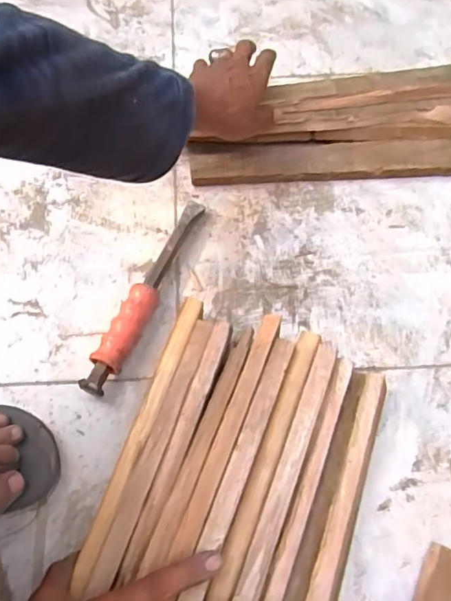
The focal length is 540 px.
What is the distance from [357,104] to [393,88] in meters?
0.046

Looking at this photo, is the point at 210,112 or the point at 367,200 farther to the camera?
the point at 367,200

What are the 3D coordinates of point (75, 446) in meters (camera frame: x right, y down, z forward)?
(-0.142, 0.137, 0.501)

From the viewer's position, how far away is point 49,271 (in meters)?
0.582

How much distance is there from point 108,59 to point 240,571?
1.230 ft

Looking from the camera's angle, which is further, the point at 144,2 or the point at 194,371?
the point at 144,2

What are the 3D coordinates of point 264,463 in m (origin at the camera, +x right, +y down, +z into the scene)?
(0.031, 0.132, 0.438)

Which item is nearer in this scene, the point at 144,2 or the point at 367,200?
the point at 367,200

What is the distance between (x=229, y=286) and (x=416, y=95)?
0.310 m

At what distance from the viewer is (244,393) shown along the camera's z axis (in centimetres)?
45.5

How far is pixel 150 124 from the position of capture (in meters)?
0.400

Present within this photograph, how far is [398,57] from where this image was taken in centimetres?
72.2

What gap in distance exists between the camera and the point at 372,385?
483mm

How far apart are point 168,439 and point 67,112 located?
0.886 ft

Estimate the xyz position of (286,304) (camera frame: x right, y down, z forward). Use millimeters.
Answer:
(63, 4, 567)

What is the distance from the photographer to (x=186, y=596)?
1.296 feet

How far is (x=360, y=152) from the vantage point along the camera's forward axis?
0.630 meters

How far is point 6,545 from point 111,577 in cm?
11.5

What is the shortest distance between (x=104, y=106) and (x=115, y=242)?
26.6 cm

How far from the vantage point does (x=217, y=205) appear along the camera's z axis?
620 mm

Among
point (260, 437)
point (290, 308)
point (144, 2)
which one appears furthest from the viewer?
point (144, 2)

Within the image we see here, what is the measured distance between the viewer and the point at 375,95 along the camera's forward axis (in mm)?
618

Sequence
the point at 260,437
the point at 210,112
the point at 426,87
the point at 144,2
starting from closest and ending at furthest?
the point at 260,437, the point at 210,112, the point at 426,87, the point at 144,2
